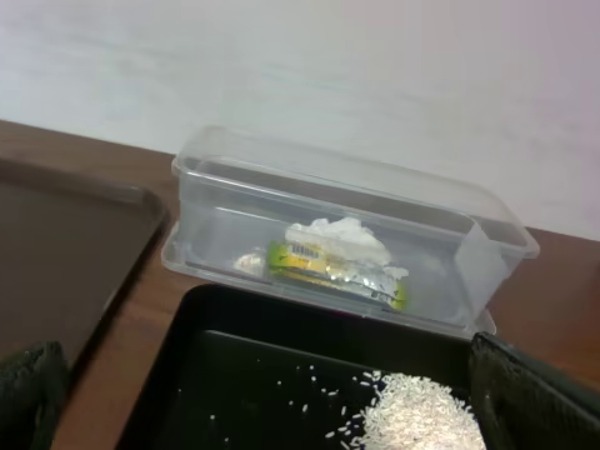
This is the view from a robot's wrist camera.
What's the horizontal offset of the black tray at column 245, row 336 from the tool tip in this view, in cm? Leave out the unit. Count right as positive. -1
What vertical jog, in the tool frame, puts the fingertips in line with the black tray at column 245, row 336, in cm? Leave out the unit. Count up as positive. -15
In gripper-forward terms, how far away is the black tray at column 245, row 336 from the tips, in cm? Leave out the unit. 18
